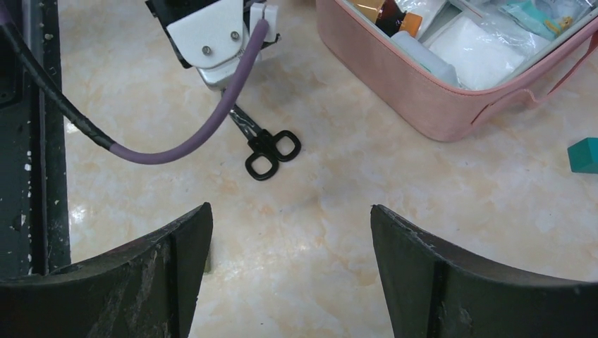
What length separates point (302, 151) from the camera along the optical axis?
0.32 metres

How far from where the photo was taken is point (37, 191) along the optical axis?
0.34m

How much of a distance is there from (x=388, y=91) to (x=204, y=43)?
0.19 meters

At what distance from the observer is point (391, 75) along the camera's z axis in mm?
281

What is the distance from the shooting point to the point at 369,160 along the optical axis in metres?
0.31

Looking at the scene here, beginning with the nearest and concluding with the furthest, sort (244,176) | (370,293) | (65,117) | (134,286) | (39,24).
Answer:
(134,286) → (370,293) → (244,176) → (65,117) → (39,24)

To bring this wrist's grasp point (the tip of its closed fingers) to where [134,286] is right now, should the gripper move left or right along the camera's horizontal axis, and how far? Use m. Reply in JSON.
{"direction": "left", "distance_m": 0.038}

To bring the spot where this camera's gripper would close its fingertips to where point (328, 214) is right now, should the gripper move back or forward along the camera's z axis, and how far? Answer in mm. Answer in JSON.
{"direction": "forward", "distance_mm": 147}

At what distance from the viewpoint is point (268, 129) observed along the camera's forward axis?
33.4 cm

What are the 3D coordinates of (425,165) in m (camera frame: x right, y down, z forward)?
(0.125, -0.006, 0.301)

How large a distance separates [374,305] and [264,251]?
11.0cm

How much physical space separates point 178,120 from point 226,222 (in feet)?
0.45

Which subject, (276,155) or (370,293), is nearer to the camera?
(370,293)

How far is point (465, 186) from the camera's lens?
0.950ft

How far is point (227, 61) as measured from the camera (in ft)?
0.64

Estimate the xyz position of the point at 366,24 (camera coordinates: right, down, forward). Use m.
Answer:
(0.059, -0.128, 0.265)

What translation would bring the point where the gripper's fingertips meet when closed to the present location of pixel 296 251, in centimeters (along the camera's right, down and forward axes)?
(0.1, 5.6, 13.9)

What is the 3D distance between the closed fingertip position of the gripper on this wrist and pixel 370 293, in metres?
0.16

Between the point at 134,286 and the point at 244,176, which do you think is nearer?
the point at 134,286

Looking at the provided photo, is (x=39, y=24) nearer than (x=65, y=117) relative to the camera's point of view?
No

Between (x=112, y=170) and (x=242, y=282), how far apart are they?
0.20 meters

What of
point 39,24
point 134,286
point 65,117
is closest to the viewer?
point 134,286

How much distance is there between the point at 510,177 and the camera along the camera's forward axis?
0.29 meters

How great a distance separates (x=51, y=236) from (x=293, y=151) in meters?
0.28

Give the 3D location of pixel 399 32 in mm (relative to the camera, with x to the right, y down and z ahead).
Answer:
(97, -135, 295)

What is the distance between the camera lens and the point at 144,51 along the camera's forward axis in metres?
0.39

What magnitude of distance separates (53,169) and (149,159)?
0.870 feet
